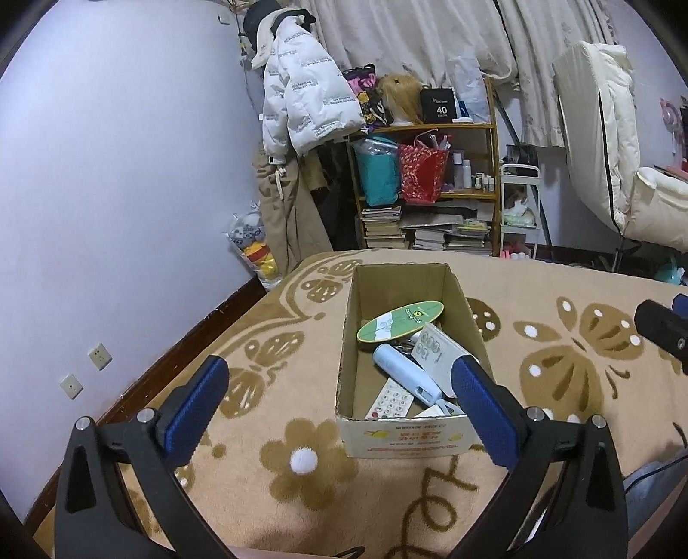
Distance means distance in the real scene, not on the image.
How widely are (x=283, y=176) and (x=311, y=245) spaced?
379 millimetres

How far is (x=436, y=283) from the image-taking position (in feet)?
1.285

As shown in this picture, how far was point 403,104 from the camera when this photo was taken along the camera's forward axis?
3.258ft

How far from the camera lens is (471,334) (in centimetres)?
27.7

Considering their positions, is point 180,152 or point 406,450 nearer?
point 406,450

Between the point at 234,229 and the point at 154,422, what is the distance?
4.251ft

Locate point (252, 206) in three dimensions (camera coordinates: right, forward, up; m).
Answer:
(-0.489, 1.395, 0.420)

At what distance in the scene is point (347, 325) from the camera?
0.295m

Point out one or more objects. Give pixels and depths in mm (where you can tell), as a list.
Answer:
- bed [559, 409]
- cardboard box [404, 434]: 205 mm

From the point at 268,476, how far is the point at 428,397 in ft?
0.689

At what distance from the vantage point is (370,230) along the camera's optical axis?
1306mm

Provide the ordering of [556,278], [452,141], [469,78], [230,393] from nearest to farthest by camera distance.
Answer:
[230,393], [556,278], [469,78], [452,141]

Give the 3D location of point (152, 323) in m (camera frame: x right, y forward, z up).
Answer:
(-0.830, 0.957, -0.187)

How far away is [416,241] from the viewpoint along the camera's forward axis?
4.182 ft

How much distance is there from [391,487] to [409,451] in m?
0.049

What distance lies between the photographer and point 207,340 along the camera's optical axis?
46.65 inches

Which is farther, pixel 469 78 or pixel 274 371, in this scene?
pixel 469 78

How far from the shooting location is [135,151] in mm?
769
